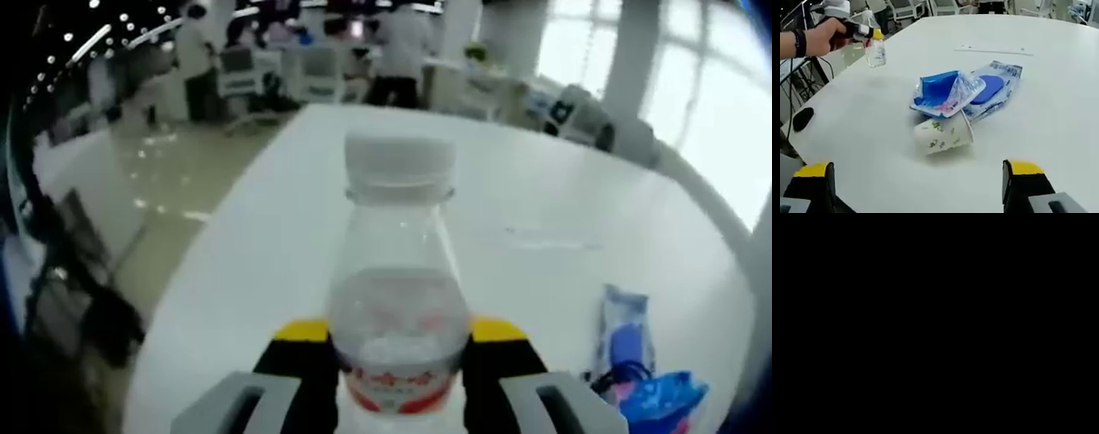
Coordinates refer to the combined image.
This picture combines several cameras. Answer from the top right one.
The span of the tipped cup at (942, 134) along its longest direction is 8.6 cm.
